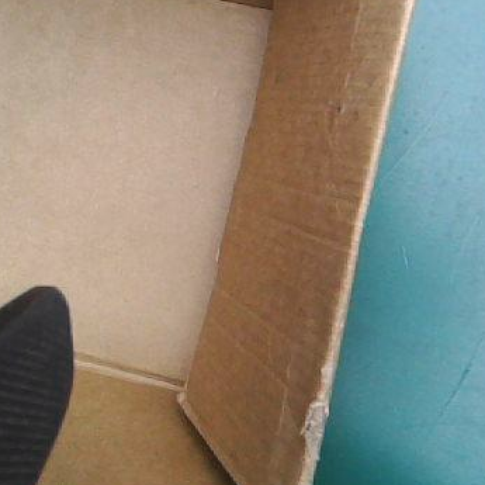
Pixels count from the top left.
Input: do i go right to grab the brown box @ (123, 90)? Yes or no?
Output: no
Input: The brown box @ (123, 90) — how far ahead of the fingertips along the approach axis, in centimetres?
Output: I'd say 20.3 cm.
